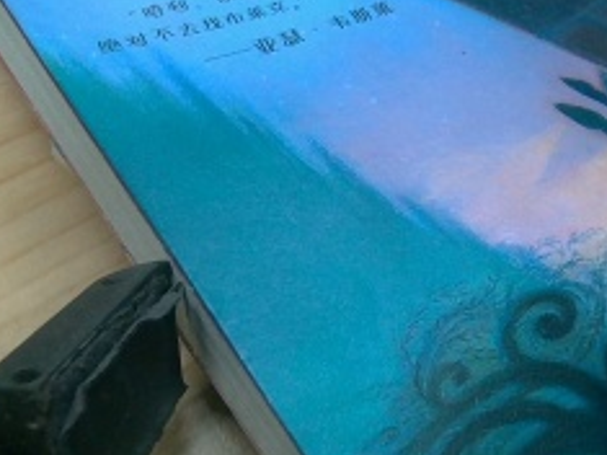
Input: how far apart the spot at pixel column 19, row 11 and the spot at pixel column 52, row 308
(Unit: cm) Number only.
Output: 5.9
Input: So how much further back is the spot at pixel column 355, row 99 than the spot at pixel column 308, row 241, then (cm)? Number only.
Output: 2.2
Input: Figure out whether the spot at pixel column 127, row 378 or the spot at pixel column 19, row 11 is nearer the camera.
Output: spot at pixel column 127, row 378
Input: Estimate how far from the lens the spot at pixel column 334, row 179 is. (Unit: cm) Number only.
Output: 10.2
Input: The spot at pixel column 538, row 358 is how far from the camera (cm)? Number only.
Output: 8.7
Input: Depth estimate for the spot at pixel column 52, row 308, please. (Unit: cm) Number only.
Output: 12.4
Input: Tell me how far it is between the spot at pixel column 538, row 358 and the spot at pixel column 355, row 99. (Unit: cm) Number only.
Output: 6.2
